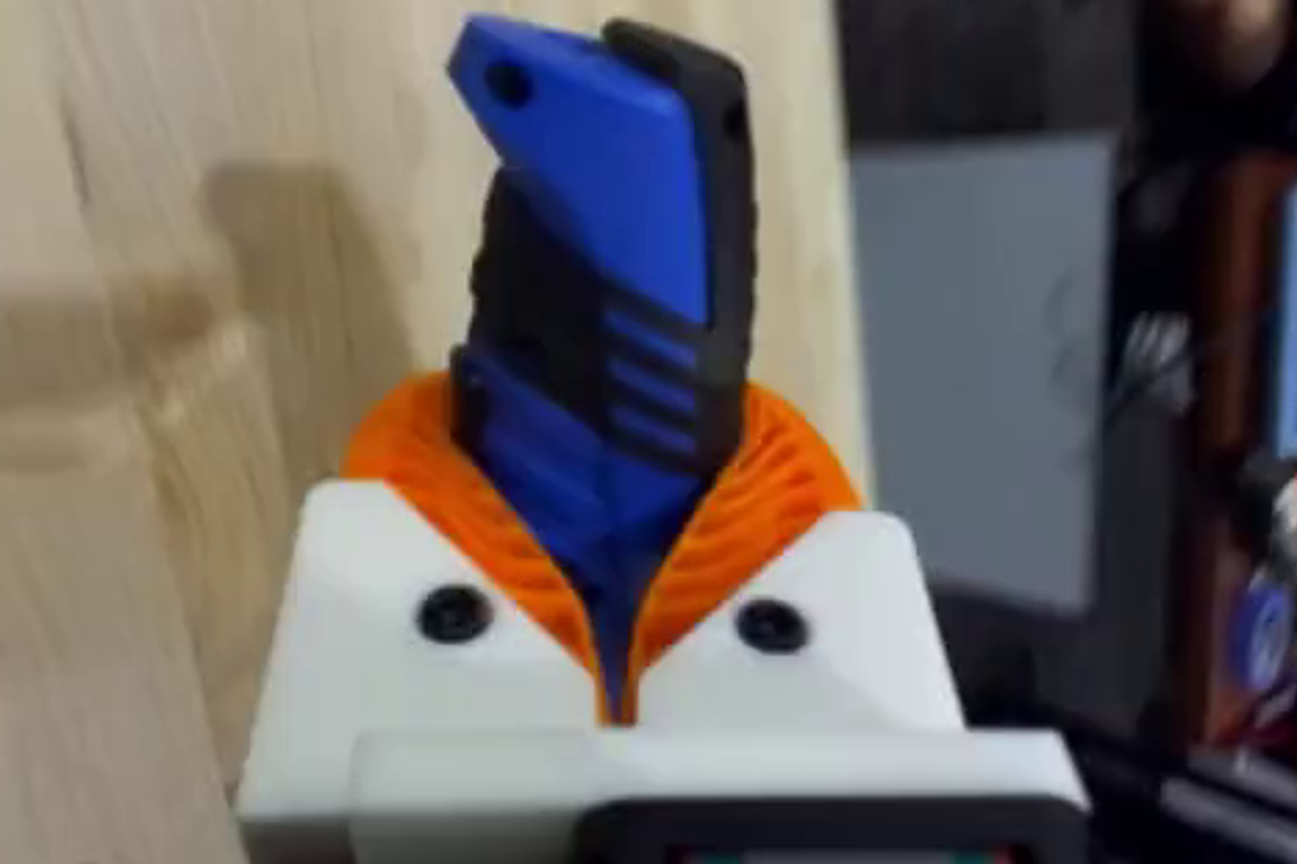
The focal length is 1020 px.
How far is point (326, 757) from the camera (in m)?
0.09
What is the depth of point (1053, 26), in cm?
236.1
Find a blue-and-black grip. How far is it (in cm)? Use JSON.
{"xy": [598, 284], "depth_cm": 14.7}
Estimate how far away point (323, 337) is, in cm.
30.4
